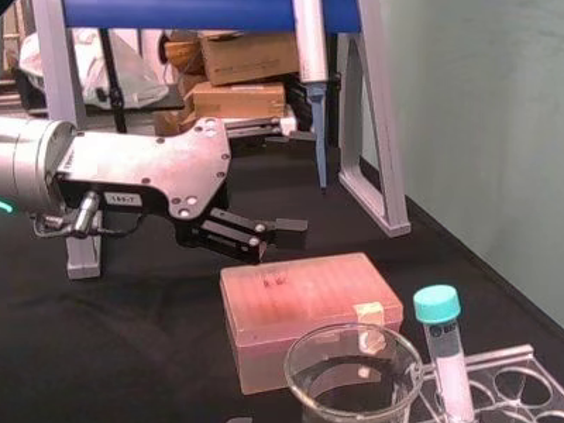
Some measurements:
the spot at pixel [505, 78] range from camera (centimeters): 103.2
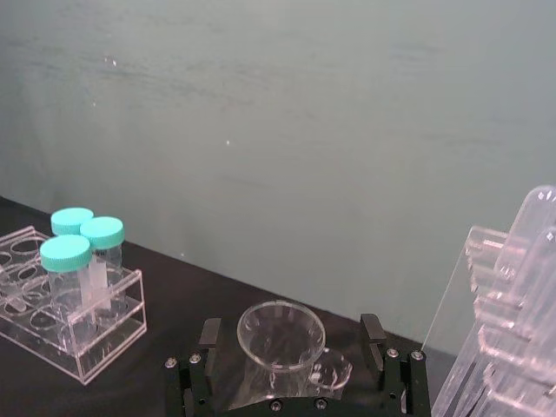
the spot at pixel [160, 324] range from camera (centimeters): 36.2
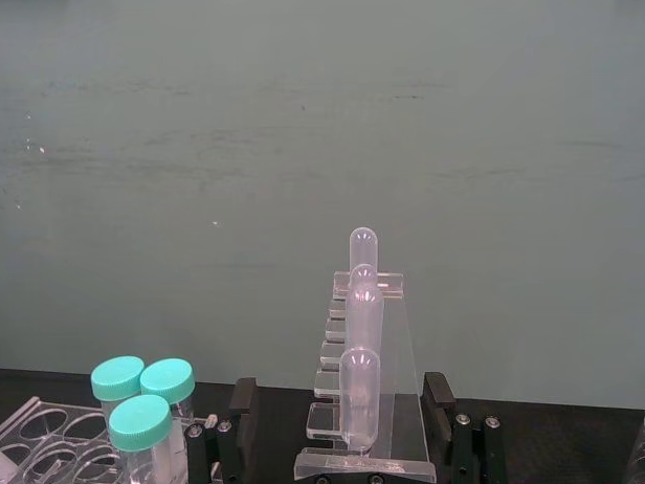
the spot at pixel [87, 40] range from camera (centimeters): 68.0
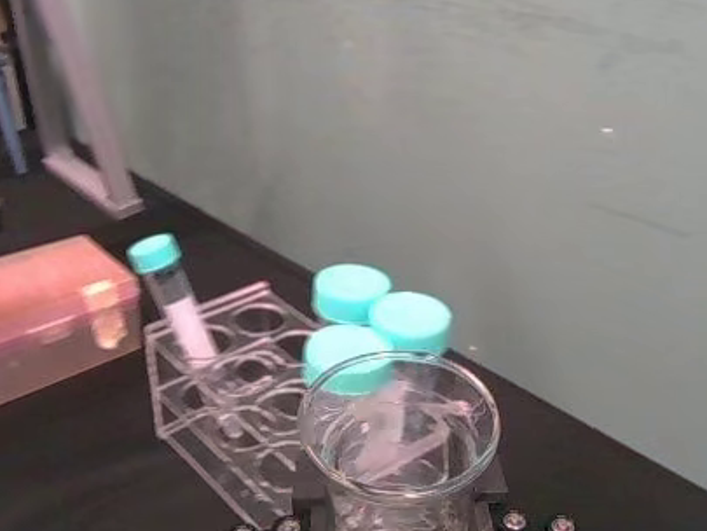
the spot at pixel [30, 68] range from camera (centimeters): 67.0
